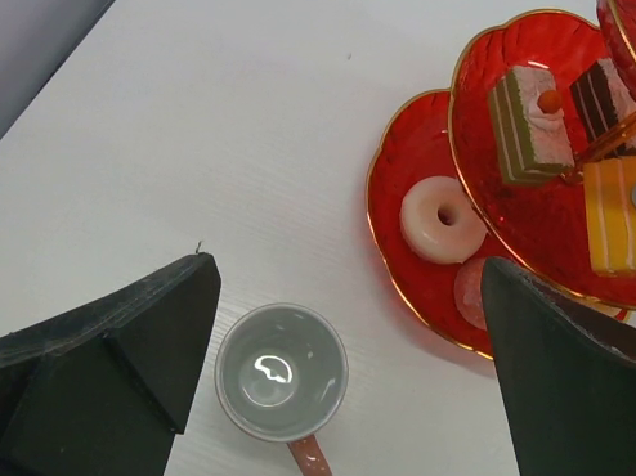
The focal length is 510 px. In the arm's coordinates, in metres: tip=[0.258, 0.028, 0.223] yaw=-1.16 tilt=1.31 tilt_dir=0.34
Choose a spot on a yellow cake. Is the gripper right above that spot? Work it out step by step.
Yellow cake: pixel (623, 246)
Going straight down, the gripper lands at: (285, 345)
Error right in the picture ≈ 0.177 m
Error up in the picture ≈ 0.051 m
Picture right, in the arm's axes = (cos(yaw), sin(yaw)) = (cos(-1.16), sin(-1.16)) = (0.399, -0.917)
Picture up, in the arm's axes = (-sin(yaw), cos(yaw)) = (0.917, 0.399)
Move = error right · picture right + error up · picture up = 0.177 · (0.399, -0.917) + 0.051 · (0.917, 0.399) = (0.117, -0.142) m
Target = tip + move = (0.258, 0.028) + (0.117, -0.142) = (0.375, -0.114) m
Length of the move = √(0.117² + (-0.142)²) = 0.184 m
Lined up (within 0.02 m)? 0.184 ≥ 0.02, so no
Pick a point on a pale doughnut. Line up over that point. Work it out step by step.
Pale doughnut: pixel (443, 229)
Going straight down, the gripper lands at: (285, 345)
Error right in the picture ≈ 0.114 m
Error up in the picture ≈ 0.094 m
Picture right, in the arm's axes = (cos(yaw), sin(yaw)) = (cos(-1.16), sin(-1.16)) = (0.399, -0.917)
Picture up, in the arm's axes = (-sin(yaw), cos(yaw)) = (0.917, 0.399)
Move = error right · picture right + error up · picture up = 0.114 · (0.399, -0.917) + 0.094 · (0.917, 0.399) = (0.132, -0.067) m
Target = tip + move = (0.258, 0.028) + (0.132, -0.067) = (0.390, -0.039) m
Length of the move = √(0.132² + (-0.067)²) = 0.148 m
Lined up before the move (within 0.02 m)? 0.148 ≥ 0.02, so no
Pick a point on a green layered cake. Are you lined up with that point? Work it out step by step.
Green layered cake: pixel (534, 153)
Going straight down, the gripper lands at: (285, 345)
Error right in the picture ≈ 0.121 m
Error up in the picture ≈ 0.097 m
Picture right, in the arm's axes = (cos(yaw), sin(yaw)) = (cos(-1.16), sin(-1.16)) = (0.399, -0.917)
Picture up, in the arm's axes = (-sin(yaw), cos(yaw)) = (0.917, 0.399)
Move = error right · picture right + error up · picture up = 0.121 · (0.399, -0.917) + 0.097 · (0.917, 0.399) = (0.137, -0.072) m
Target = tip + move = (0.258, 0.028) + (0.137, -0.072) = (0.395, -0.044) m
Length of the move = √(0.137² + (-0.072)²) = 0.155 m
Lined up (within 0.02 m)? 0.155 ≥ 0.02, so no
